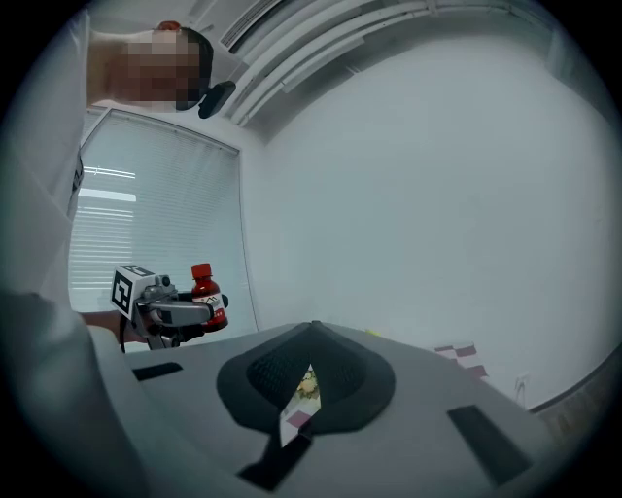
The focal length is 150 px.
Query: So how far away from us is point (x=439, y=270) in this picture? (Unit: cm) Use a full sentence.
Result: In this image, the depth of point (x=439, y=270) is roughly 50.4 centimeters.
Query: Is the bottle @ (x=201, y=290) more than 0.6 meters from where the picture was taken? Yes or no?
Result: no
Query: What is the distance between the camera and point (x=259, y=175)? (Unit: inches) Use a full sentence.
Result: The z-distance from the camera to point (x=259, y=175) is 44.7 inches.
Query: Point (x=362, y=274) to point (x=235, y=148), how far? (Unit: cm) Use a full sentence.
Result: Point (x=362, y=274) and point (x=235, y=148) sit about 129.5 centimeters from each other.
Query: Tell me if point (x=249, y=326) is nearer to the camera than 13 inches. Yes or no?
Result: no
